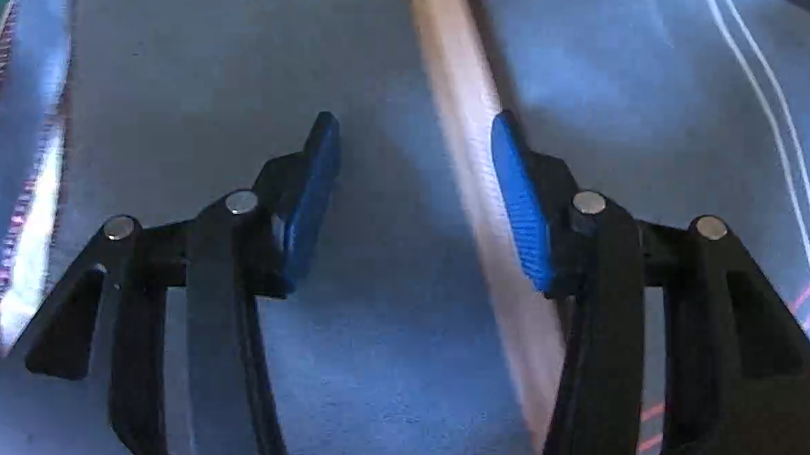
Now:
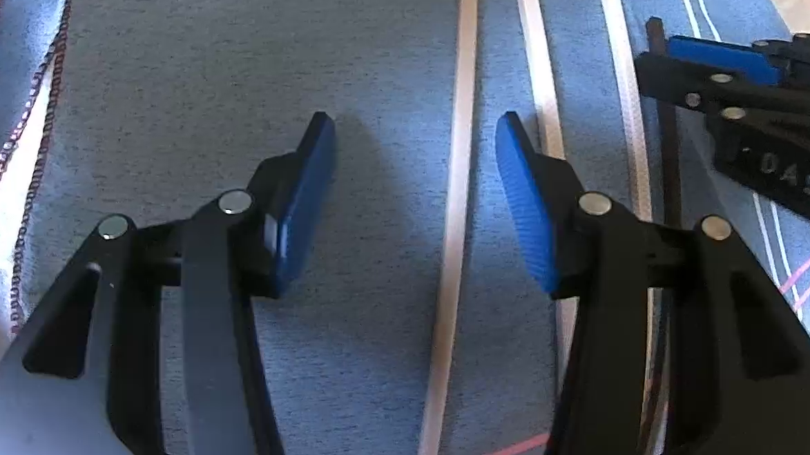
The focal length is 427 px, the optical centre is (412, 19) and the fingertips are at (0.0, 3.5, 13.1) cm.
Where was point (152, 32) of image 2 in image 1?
[158, 60]
